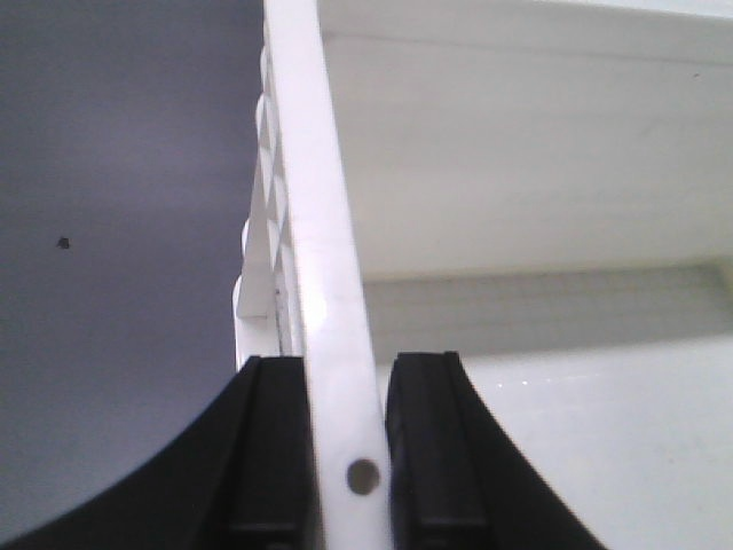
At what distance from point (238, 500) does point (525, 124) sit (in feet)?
0.719

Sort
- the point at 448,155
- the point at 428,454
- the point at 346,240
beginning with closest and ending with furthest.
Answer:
the point at 428,454
the point at 346,240
the point at 448,155

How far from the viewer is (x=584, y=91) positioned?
23.5 centimetres

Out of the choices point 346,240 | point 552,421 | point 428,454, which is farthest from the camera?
point 552,421

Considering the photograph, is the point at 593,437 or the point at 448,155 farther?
the point at 593,437

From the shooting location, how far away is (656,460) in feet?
1.135

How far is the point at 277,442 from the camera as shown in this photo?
0.084 m

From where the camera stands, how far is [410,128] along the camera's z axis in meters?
0.241

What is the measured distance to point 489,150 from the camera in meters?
0.269

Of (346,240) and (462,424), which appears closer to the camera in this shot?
(462,424)

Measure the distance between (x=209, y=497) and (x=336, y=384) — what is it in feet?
0.108

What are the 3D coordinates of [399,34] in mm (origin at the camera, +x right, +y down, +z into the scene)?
(15, -71, 186)

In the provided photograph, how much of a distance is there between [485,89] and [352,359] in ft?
0.512

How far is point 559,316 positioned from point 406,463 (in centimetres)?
33.8

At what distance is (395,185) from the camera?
0.286 metres

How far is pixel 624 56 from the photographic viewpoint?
218mm

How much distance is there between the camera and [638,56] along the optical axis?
219 mm

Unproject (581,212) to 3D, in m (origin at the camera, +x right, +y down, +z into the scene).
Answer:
(0.135, -0.022, 0.336)

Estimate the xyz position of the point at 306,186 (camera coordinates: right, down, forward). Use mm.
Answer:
(-10, -14, 125)

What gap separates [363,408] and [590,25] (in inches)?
6.66

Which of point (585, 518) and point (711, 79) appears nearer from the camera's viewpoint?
point (711, 79)

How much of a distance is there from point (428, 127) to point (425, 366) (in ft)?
0.538

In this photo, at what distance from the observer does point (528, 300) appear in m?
0.391
